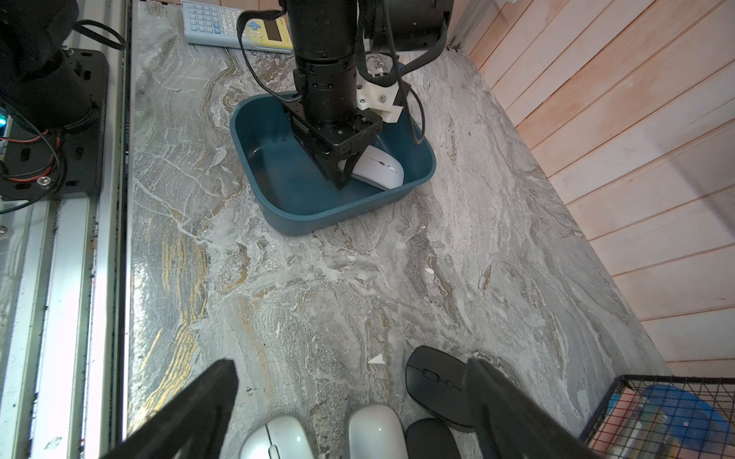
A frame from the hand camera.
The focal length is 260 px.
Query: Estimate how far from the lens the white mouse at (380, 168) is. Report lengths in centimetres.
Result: 36.6 centimetres
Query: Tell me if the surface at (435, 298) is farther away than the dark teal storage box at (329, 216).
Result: yes
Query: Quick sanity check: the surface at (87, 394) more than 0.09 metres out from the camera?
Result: yes
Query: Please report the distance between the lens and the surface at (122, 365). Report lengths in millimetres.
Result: 220 millimetres
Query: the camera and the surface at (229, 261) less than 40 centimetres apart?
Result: yes
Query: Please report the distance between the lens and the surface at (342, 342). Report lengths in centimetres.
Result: 27.7 centimetres
